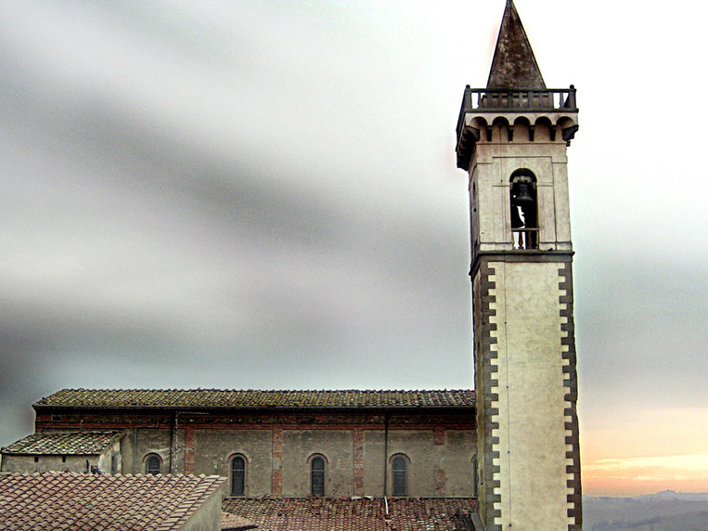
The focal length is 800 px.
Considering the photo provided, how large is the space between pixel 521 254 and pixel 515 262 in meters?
0.29

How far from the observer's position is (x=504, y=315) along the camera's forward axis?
23.2 metres

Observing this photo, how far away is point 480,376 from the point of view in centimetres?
2361

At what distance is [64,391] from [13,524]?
1528 centimetres

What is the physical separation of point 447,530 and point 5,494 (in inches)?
490

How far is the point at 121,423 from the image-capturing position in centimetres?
2808

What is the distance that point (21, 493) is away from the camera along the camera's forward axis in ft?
54.7

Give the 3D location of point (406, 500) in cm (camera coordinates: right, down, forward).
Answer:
(172, 762, 2579)

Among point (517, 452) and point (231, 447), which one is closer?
point (517, 452)

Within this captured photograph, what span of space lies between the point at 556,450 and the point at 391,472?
6.97m

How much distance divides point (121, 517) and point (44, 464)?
37.8ft

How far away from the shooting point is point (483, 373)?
23.0 meters

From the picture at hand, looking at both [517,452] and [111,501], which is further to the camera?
[517,452]

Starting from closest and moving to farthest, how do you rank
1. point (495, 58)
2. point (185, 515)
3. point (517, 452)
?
point (185, 515)
point (517, 452)
point (495, 58)

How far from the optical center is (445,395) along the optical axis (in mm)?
28651

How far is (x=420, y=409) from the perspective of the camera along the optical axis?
27422 millimetres

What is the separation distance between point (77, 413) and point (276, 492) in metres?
7.61

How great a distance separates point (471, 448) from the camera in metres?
27.3

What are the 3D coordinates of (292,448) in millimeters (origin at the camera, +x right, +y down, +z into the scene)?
(-2130, 6384, 27729)

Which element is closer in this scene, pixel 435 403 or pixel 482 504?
pixel 482 504

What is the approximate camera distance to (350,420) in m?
27.8

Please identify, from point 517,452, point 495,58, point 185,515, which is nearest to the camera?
point 185,515

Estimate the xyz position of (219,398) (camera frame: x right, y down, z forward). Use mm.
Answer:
(-4842, 4798, 28701)
